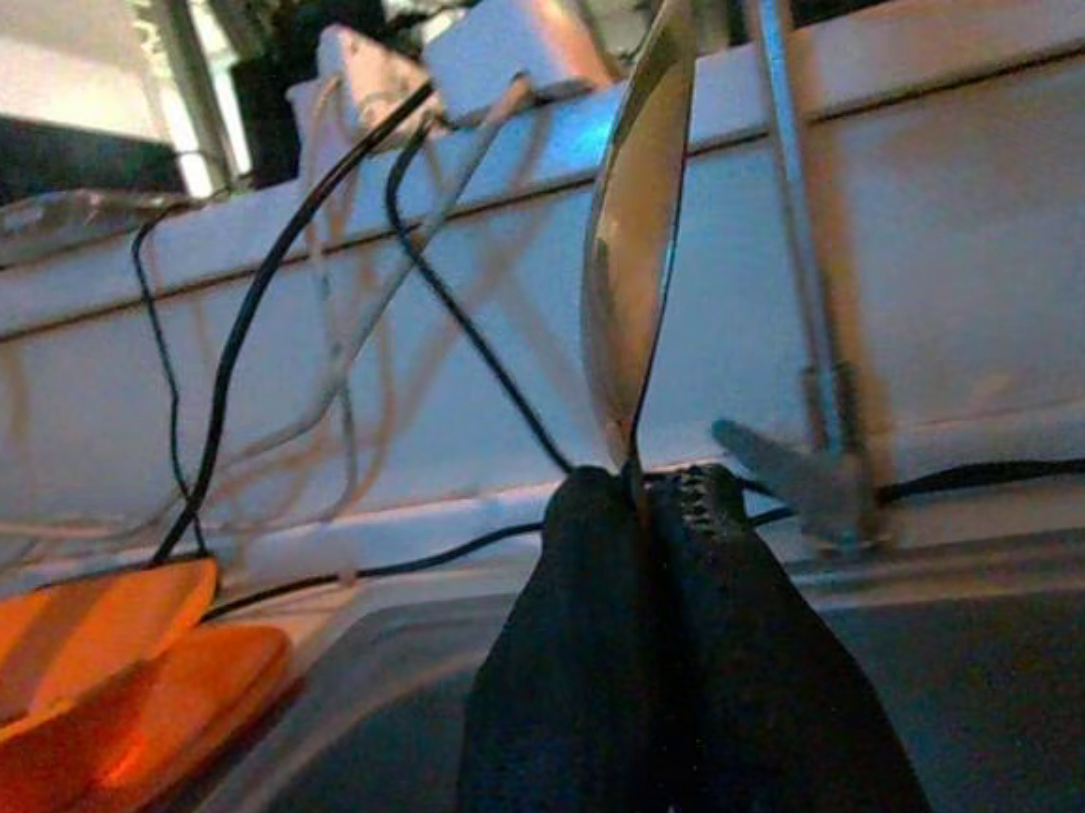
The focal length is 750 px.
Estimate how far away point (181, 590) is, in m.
0.346
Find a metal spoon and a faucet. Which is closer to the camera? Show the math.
Metal spoon: at (639, 245), depth ≈ 10.5 cm
Faucet: at (817, 282), depth ≈ 32.5 cm
Depths: 10.5 < 32.5
Closer: metal spoon
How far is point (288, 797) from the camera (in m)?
0.290
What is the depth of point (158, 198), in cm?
43.5
